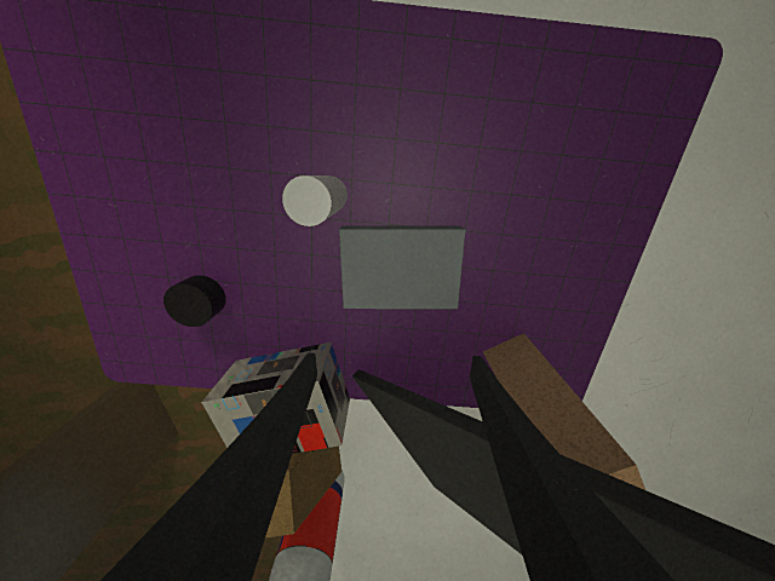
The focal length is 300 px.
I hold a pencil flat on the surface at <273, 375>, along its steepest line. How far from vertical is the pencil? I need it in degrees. 0°.
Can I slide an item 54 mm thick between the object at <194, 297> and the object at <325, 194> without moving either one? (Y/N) Y.
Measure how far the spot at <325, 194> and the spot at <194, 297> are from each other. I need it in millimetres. 141 mm.
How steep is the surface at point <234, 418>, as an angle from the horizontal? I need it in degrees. 0°.
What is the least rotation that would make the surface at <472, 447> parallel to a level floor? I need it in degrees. 50°.
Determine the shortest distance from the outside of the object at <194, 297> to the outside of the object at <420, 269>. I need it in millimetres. 98 mm.
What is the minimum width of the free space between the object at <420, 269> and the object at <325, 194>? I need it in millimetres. 11 mm.
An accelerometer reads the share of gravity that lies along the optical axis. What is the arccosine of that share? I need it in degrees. 21°.
